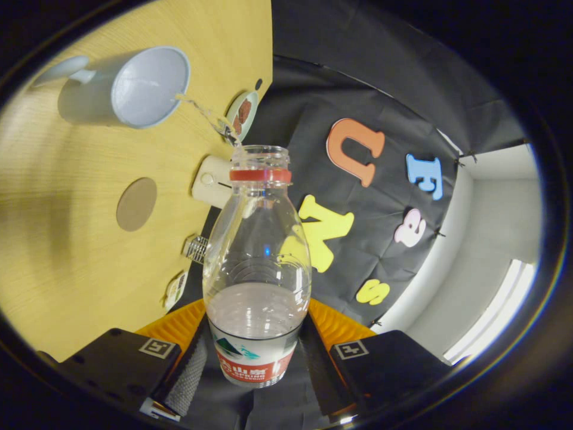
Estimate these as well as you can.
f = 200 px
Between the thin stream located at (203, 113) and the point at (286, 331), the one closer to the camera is the point at (286, 331).
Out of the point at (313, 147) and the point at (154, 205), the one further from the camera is the point at (313, 147).
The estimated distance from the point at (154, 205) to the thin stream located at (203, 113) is 24.0 centimetres.
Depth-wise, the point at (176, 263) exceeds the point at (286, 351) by 45.1 centimetres.
